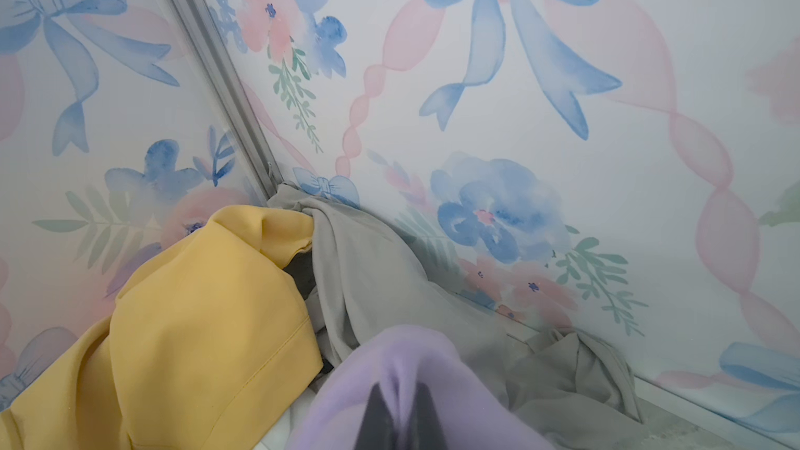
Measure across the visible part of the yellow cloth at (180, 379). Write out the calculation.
Physical span: about 17.1 cm
Edges: (114, 312), (250, 449)
Apparent span = sqrt((250 - 114)^2 + (449 - 312)^2) = 193 px
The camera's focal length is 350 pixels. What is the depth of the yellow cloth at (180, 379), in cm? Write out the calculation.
Distance from the camera = focal length * physical span / apparent span = 350 * 17.1 / 193 = 31.0 cm
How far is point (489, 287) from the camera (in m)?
0.453
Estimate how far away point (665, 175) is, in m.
0.261
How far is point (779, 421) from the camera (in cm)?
32.2
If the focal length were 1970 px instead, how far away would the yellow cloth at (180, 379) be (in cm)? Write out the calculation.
Distance from the camera = focal length * physical span / apparent span = 1970 * 17.1 / 193 = 174.5 cm
